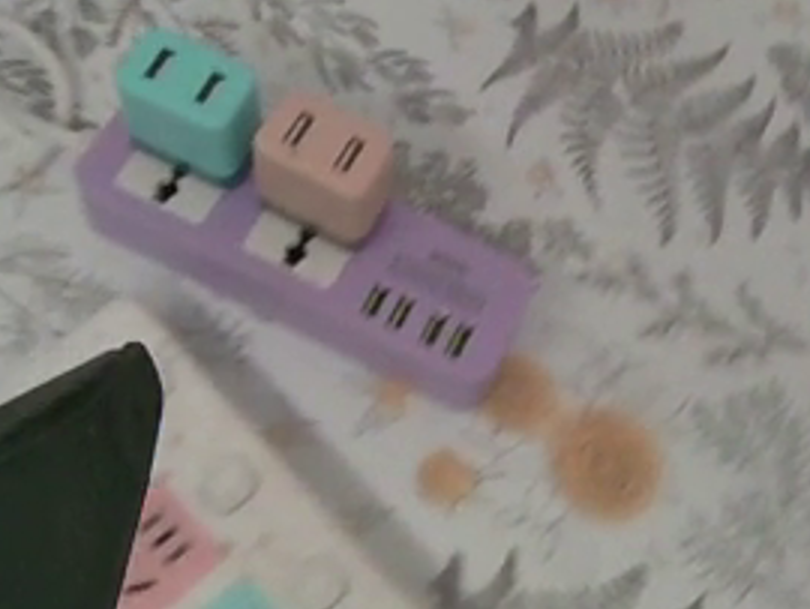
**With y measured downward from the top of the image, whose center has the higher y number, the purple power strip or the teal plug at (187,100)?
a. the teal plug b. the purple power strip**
b

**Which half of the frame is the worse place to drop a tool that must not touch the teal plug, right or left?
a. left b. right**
a

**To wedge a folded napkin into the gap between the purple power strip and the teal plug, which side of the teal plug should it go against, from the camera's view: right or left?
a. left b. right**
b

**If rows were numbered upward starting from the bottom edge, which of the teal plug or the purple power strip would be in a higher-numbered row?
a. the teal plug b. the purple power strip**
a

